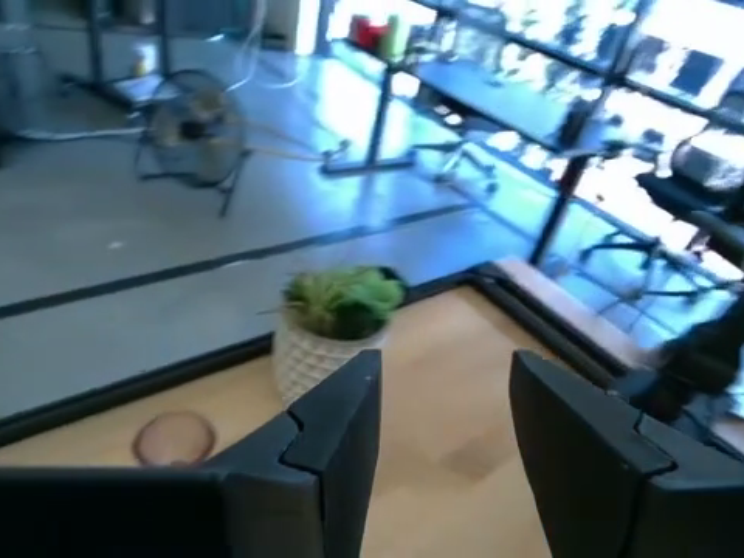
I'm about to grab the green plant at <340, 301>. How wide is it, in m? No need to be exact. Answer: 0.08 m.
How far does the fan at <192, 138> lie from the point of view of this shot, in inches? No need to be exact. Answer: 98 in.
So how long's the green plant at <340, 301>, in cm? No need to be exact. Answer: 13 cm.
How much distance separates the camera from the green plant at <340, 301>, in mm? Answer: 542 mm.
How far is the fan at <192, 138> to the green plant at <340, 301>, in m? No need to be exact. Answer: 2.30 m.
